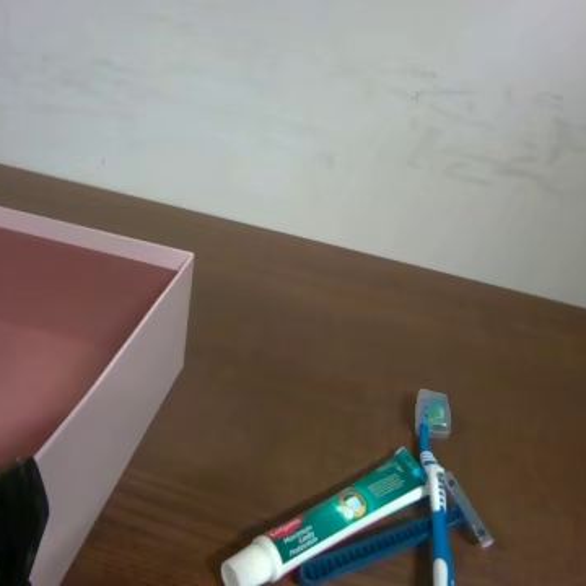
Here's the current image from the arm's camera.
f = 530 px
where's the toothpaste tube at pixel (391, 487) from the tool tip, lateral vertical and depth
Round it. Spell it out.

right: five centimetres, then down: sixteen centimetres, then forward: sixteen centimetres

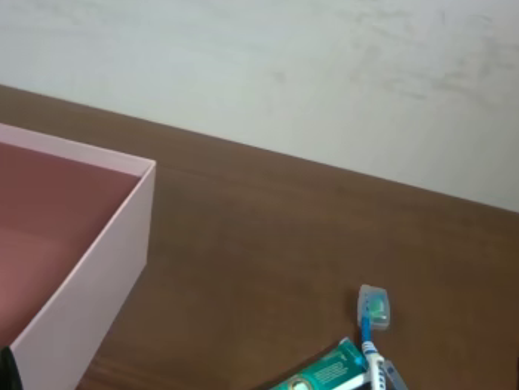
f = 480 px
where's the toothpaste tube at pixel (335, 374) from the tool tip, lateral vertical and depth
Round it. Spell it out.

right: five centimetres, then down: sixteen centimetres, then forward: sixteen centimetres

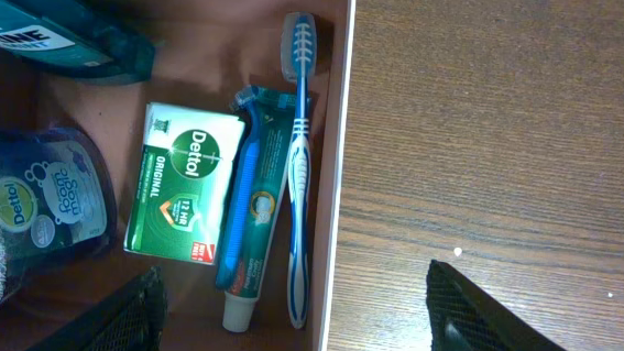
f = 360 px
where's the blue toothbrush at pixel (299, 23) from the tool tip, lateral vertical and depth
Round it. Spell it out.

right: one centimetre, then up: six centimetres, then forward: thirteen centimetres

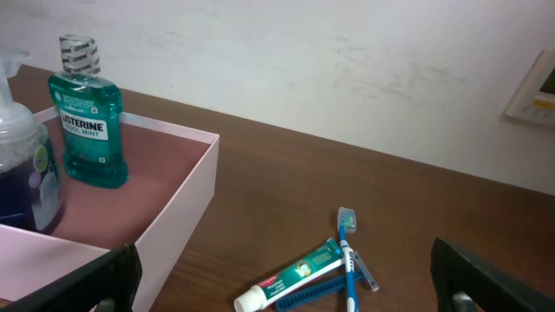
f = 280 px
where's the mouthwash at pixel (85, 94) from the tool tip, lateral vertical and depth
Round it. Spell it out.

left: twenty centimetres, then up: one centimetre, then forward: twenty-two centimetres

